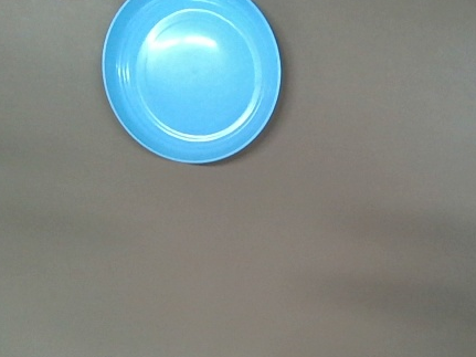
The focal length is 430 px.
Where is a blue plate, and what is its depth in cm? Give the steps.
Location: (191, 67)
Opposite edges: (125, 1), (258, 135)
Span in the image = √((258 − 125)² + (135 − 1)²) = 189 px
Real span ≈ 20.2 cm
Depth = focal length × real span / span in the image = 430 × 20.2 / 189 = 46.0 cm
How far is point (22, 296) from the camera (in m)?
0.578
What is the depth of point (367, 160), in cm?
50.9
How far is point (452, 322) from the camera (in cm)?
55.7
